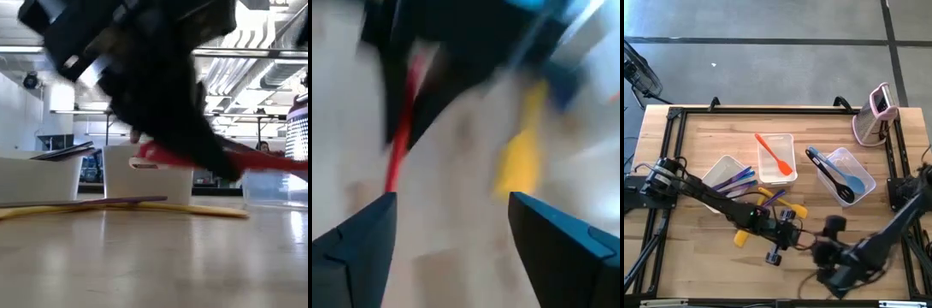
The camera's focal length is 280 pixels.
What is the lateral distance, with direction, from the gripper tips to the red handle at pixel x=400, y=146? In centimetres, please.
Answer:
left 3.0 centimeters
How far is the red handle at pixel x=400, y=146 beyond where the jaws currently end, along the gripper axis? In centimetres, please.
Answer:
7.4 centimeters
